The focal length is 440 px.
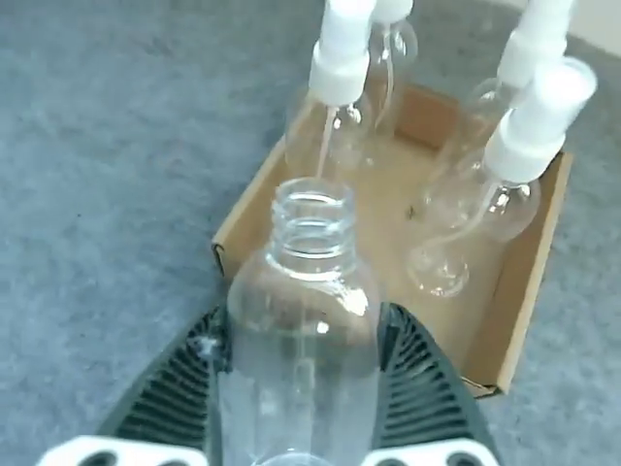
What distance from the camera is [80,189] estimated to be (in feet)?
0.89

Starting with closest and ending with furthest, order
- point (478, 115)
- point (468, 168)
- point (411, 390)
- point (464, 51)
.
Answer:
point (411, 390) → point (468, 168) → point (478, 115) → point (464, 51)

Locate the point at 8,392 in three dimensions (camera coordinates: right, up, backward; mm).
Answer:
(-155, -79, -215)

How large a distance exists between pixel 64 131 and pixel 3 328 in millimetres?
132

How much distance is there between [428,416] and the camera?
0.281 ft

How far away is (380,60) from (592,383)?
0.677 ft

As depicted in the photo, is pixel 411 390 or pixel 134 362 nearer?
pixel 411 390

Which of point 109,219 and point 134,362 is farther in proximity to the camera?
point 109,219

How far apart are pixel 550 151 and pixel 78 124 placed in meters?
0.28

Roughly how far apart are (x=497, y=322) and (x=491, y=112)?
0.11 meters

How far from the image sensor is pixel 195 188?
0.910 ft

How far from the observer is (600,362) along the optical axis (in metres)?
0.24

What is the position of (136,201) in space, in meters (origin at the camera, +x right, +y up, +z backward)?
(-0.114, 0.020, -0.270)

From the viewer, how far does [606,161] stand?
0.31m

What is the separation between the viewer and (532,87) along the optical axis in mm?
135

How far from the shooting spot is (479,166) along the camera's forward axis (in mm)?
179

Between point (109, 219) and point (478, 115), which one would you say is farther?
point (109, 219)

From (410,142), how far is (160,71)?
18.9cm

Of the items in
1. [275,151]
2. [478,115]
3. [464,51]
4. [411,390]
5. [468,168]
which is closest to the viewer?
[411,390]

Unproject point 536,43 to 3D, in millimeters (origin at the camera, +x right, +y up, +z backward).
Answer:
(83, 74, -171)

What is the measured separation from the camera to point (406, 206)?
0.924ft

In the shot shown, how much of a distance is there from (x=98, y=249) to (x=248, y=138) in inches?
4.62

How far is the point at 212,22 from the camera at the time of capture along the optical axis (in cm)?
34.9
